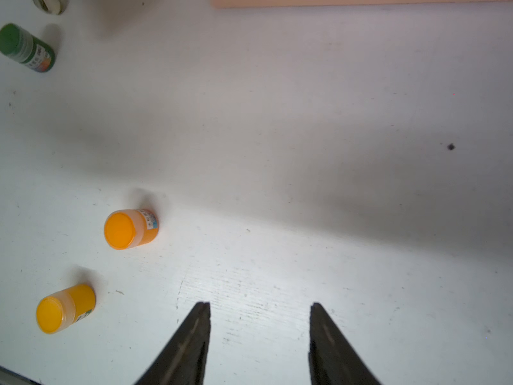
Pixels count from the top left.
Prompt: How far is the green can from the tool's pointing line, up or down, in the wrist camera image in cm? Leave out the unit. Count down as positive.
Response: -11.5

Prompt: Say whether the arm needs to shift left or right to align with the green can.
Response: left

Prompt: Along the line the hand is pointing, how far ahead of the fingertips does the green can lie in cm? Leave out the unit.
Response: 20.4

